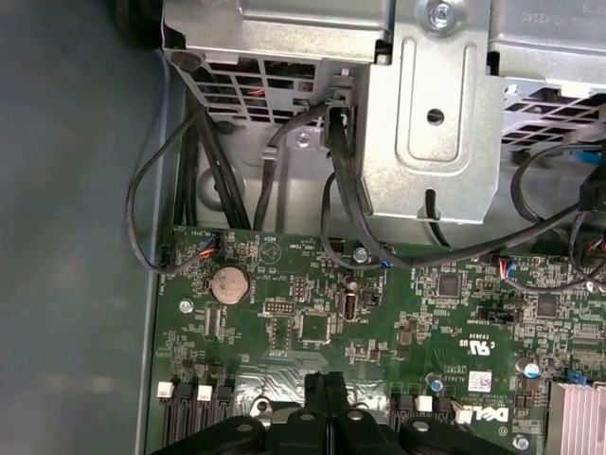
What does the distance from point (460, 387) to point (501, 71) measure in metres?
0.167

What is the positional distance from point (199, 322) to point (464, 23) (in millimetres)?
185

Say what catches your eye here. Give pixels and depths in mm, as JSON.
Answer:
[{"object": "metal drive cage", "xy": [426, 114], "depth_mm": 130}]

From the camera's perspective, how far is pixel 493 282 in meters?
0.213

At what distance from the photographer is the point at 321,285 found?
0.210 meters

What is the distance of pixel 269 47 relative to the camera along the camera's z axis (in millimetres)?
131

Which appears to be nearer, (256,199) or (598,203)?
(598,203)

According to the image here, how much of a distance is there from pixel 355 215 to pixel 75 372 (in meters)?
0.118

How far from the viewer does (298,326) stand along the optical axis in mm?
210

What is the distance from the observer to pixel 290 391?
0.209 metres

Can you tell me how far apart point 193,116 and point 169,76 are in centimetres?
2.8

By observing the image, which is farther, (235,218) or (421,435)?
(235,218)

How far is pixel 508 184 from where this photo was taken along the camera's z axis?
0.227 metres

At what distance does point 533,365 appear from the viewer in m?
0.204

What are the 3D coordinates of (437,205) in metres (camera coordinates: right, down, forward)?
(0.047, -0.009, 0.130)

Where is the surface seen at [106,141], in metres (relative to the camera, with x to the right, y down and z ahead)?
(-0.075, -0.035, 0.144)

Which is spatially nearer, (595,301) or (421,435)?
(421,435)

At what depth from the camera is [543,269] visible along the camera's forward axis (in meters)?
0.213
